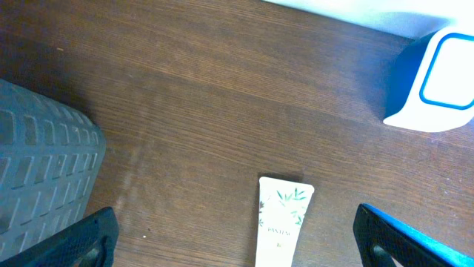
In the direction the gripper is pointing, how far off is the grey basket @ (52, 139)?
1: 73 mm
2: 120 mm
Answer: 2
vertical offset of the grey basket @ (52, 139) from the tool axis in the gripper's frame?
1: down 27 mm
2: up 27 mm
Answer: 1
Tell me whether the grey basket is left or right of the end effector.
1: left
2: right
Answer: 1
